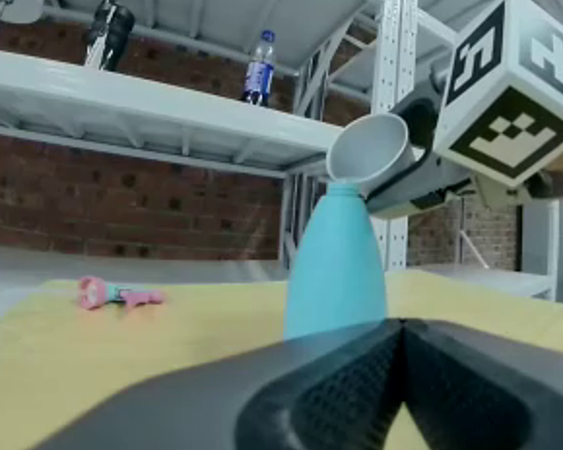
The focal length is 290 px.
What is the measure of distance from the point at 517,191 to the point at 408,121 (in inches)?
5.02

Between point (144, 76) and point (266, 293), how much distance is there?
1004 millimetres

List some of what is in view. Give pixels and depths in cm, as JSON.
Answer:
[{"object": "cup", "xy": [367, 150], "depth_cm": 26.2}, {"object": "container", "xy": [336, 264], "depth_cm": 21.0}, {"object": "bottle", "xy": [257, 66], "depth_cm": 62.6}]

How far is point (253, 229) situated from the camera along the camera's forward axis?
1.205 m

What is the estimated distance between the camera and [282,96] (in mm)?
1205

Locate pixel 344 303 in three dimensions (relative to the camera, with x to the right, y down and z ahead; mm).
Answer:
(42, 57, 208)

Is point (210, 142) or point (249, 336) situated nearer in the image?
point (249, 336)

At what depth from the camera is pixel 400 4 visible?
0.597m

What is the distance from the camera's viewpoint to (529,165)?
121 mm

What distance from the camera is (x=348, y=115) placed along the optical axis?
4.293 feet

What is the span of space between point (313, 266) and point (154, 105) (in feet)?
1.326

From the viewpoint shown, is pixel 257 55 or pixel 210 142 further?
pixel 210 142

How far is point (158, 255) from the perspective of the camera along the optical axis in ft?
3.651

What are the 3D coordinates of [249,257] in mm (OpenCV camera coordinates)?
(-124, 123, 1209)

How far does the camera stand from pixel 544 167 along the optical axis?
15.6 cm

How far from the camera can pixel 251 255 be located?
121.0 centimetres

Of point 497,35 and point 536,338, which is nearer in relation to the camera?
point 497,35

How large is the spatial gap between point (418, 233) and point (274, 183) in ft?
2.739
